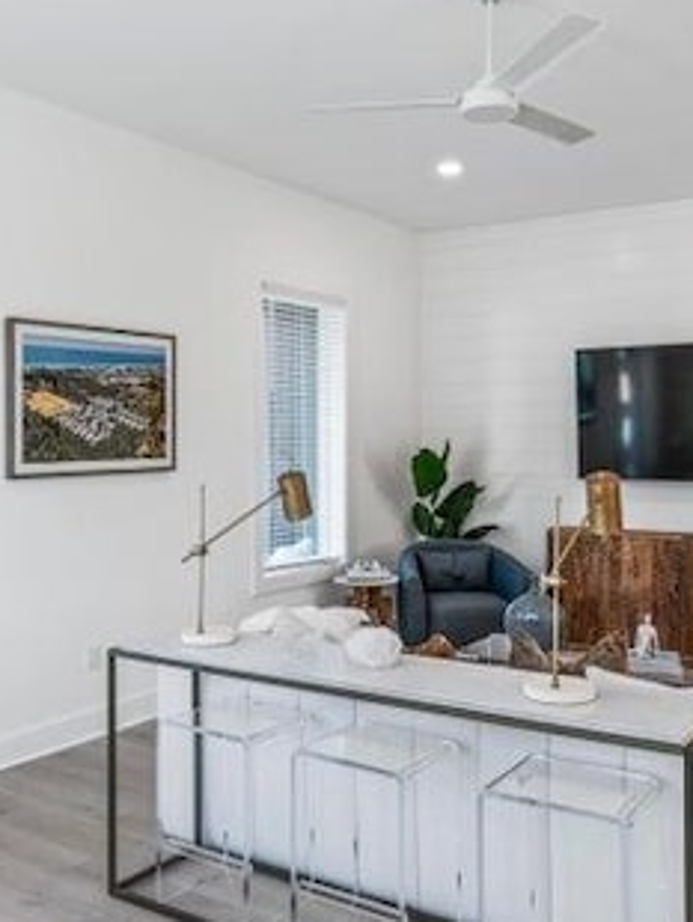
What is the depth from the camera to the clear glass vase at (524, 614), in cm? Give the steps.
Opposite edges: (539, 585), (539, 651)
Physical size parallel to the image plane ≈ 34.2 cm
Size in the image = 651 - 585 = 66 px
Focal length ≈ 930 px
Depth = focal length · physical size / size in the image = 930 · 34.2 / 66 = 481.9 cm
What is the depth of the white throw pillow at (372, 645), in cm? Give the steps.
Opposite edges: (342, 647), (403, 647)
Physical size parallel to the image plane ≈ 17.5 cm
Size in the image = 403 - 342 = 61 px
Depth = focal length · physical size / size in the image = 930 · 17.5 / 61 = 266.8 cm
